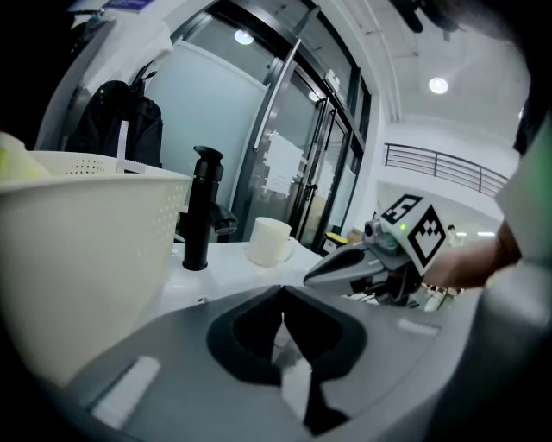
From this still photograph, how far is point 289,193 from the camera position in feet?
4.841

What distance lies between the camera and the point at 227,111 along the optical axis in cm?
79.3

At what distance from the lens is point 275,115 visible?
1012mm

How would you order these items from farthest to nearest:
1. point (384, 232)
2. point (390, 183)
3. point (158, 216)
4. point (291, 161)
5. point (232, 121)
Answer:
point (390, 183), point (291, 161), point (232, 121), point (384, 232), point (158, 216)

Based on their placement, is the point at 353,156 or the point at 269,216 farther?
the point at 353,156

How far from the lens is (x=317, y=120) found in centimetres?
139.5

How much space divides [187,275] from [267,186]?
1.147 metres

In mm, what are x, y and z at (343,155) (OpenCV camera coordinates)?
(1130, -1131, 2019)

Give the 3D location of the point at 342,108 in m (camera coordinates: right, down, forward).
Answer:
(0.982, -1.734, 1.527)

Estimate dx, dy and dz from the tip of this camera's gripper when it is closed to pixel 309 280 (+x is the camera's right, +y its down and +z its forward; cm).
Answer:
(3.1, 2.7, 5.0)

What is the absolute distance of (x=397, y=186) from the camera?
2.822m

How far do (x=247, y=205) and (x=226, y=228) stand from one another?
3.509ft

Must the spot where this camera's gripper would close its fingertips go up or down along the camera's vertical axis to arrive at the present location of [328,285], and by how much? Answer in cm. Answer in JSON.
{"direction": "down", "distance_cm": 2.7}

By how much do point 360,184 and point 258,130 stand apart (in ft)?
8.658

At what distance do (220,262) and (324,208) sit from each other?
2.118m

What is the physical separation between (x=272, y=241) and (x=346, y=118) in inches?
98.13

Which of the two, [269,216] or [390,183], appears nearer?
[269,216]

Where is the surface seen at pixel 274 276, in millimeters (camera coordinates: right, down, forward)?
(-10, 125, 273)

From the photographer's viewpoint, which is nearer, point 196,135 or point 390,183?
point 196,135

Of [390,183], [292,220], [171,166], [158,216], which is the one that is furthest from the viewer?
[390,183]

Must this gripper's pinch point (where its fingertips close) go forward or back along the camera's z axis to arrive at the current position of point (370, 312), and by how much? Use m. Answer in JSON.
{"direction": "back", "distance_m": 0.060}

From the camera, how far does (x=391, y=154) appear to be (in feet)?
9.888

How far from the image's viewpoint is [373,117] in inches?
91.44

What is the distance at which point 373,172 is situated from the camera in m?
2.628

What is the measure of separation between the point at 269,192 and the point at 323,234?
140.4 cm

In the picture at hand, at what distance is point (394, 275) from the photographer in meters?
0.121

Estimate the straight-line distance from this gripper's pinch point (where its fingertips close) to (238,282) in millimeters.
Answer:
146
